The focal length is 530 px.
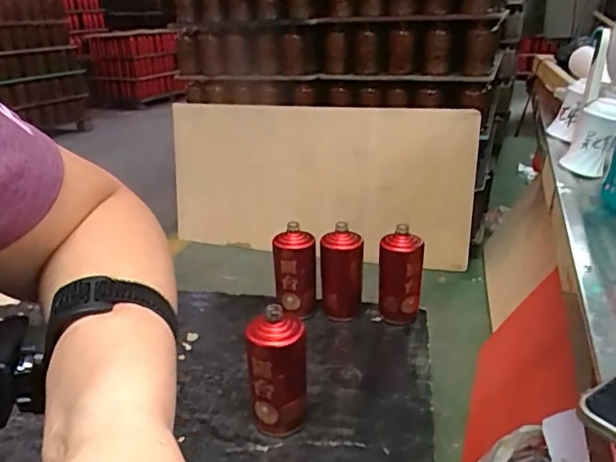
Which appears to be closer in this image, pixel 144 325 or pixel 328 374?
pixel 144 325

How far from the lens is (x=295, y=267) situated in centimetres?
98.9

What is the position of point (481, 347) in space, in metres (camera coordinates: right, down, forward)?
(0.440, 0.296, 1.356)

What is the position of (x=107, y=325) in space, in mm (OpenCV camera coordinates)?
(-97, 46, 258)

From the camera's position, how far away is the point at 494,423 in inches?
46.24

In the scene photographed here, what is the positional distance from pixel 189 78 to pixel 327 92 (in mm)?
548

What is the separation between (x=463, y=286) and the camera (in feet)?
5.803

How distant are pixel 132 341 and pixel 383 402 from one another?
63.1 centimetres

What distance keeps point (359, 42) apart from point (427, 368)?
1050 mm

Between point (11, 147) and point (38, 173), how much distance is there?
0.021 metres

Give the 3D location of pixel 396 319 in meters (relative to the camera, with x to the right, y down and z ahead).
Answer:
(0.168, 0.168, 1.015)

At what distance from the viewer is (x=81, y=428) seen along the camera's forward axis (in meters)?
0.193

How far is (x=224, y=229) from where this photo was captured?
81.56 inches

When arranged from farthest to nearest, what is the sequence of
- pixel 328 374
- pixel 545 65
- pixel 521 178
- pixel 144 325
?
pixel 521 178
pixel 545 65
pixel 328 374
pixel 144 325

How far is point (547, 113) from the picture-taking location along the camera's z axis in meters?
1.041

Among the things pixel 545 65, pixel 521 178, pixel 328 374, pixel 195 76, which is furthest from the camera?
pixel 521 178

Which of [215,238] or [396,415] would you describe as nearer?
[396,415]

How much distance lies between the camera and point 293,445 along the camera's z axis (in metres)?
0.762

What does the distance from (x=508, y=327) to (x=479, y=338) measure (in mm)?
89

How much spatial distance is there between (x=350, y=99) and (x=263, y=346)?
1200 millimetres

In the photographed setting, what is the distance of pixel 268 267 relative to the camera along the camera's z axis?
2.032 metres

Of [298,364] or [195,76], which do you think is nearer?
[298,364]

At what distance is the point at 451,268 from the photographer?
6.051ft
